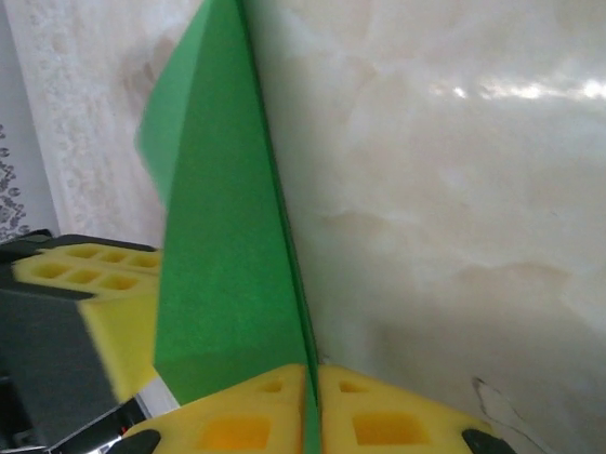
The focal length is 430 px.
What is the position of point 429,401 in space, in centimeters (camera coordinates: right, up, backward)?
(2.2, -3.0, -7.2)

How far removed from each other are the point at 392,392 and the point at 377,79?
0.194 feet

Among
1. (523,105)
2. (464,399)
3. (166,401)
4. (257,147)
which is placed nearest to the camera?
(523,105)

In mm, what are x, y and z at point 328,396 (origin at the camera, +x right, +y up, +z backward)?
(5, -30, -75)

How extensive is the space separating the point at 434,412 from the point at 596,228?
0.123 feet

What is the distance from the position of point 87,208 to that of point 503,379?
397 mm

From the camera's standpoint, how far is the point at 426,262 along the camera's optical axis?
0.274 feet

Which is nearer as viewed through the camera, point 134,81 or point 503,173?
point 503,173

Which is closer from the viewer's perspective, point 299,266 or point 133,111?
point 299,266

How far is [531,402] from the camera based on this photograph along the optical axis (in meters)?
0.072

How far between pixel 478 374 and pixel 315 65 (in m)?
0.073

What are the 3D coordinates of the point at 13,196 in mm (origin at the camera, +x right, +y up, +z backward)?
(-433, 46, -637)

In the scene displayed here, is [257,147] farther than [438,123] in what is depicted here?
Yes

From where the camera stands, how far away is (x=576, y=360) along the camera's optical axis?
0.211ft

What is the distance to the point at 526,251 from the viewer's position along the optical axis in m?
0.067

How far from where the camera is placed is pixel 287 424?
2.61 inches

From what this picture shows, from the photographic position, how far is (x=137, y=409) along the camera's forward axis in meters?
0.433

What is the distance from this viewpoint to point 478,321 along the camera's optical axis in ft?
0.253

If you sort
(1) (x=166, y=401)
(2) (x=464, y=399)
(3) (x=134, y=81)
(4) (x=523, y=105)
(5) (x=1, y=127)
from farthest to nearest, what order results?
(5) (x=1, y=127) → (1) (x=166, y=401) → (3) (x=134, y=81) → (2) (x=464, y=399) → (4) (x=523, y=105)

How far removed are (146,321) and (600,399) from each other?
0.383 feet

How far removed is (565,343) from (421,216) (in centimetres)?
3.2

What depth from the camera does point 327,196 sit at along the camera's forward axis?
0.340ft

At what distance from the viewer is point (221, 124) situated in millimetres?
105
